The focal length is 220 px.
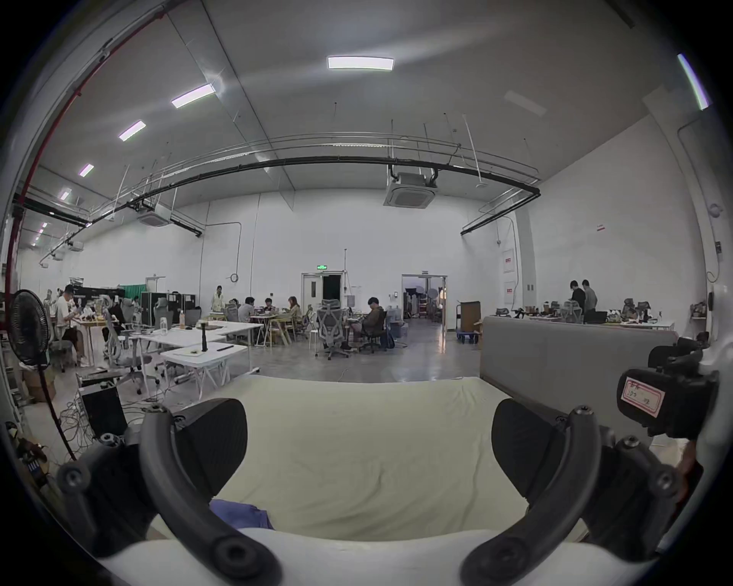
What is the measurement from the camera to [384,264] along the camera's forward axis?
7.617 m

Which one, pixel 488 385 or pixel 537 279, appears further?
pixel 537 279

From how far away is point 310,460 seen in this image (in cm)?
67.5

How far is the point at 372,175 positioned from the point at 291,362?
6.310 metres

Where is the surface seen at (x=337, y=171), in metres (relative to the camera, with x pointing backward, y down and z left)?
(-6.423, -4.047, 0.965)

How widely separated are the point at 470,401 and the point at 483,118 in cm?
570.8

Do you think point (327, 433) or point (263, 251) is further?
point (263, 251)

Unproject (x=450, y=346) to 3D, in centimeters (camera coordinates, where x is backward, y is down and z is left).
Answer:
(-523.6, 136.2, -214.7)

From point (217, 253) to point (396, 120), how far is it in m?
7.801

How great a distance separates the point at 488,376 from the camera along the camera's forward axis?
1.447 meters

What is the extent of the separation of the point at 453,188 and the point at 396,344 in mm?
6027

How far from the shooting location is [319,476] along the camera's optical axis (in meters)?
0.583

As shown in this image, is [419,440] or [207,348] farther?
[207,348]

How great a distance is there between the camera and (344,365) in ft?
12.200

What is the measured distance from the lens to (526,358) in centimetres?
105.2

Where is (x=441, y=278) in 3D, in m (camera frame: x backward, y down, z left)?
(-7.947, -0.575, -2.820)

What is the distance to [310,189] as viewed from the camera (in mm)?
7567

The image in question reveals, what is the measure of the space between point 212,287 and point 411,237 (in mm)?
7927

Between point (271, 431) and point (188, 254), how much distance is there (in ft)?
32.213

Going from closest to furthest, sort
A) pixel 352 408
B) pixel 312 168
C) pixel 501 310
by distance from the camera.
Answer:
pixel 352 408 < pixel 501 310 < pixel 312 168

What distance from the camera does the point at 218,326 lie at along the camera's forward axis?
236.6cm

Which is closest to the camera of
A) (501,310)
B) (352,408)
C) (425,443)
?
(425,443)

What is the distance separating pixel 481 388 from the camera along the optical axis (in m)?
1.345
